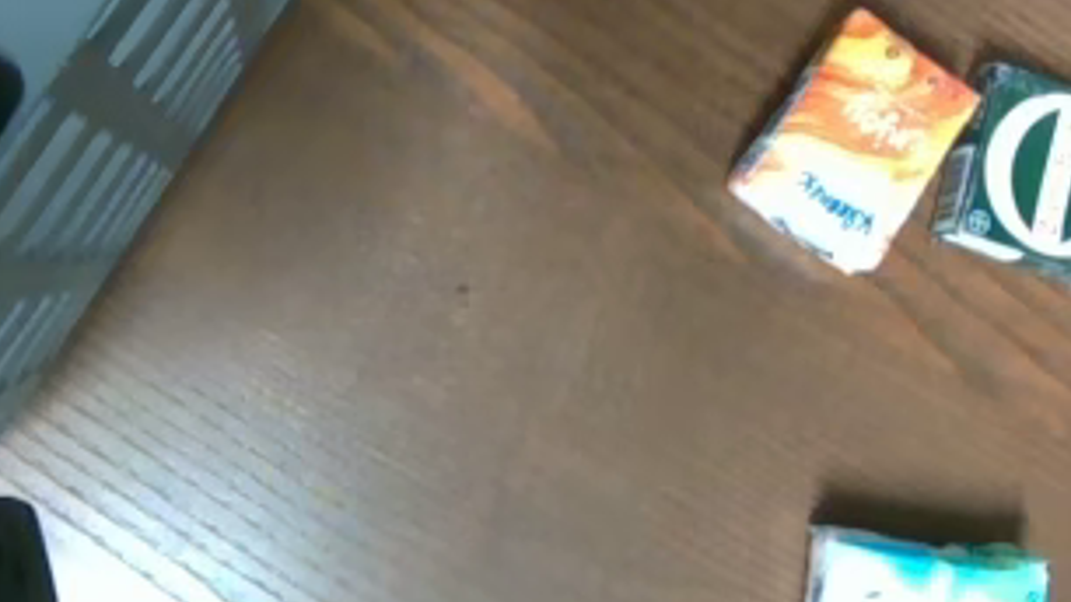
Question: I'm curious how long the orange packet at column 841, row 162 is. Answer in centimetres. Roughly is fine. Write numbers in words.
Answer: Seven centimetres

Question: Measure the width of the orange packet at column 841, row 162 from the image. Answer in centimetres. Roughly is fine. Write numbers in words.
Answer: Five centimetres

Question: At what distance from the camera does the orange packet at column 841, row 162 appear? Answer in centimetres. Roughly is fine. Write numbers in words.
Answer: Thirty-seven centimetres

